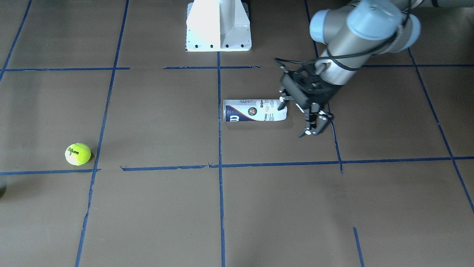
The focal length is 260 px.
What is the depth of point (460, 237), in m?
0.775
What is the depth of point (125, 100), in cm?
91.8
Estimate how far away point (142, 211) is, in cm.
76.6
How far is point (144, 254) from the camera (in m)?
0.720
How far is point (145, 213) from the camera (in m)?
0.765
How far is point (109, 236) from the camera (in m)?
0.732
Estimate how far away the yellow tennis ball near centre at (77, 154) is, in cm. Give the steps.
Physical size ~ 6.9 cm
Edges: (77, 143), (77, 165)
Size in pixels = 165 - 143 = 22 px
Distance = focal length * physical size / size in pixels = 260 * 6.9 / 22 = 81.5 cm
